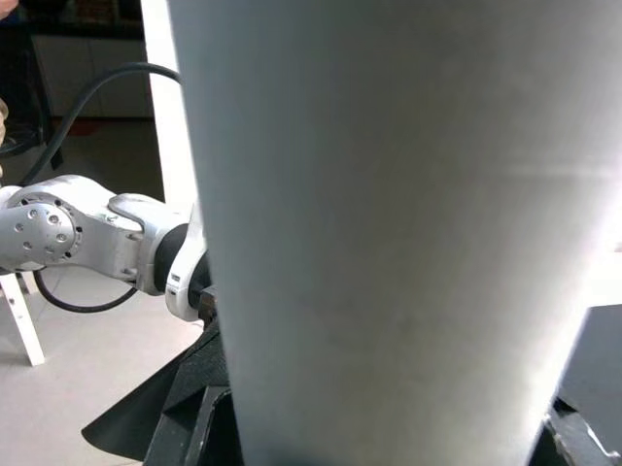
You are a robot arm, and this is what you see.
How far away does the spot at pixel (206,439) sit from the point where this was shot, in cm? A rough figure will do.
Roughly 6 centimeters.
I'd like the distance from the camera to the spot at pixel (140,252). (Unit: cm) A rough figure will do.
Roughly 28 centimeters.
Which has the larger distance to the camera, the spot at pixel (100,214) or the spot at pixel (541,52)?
The spot at pixel (100,214).
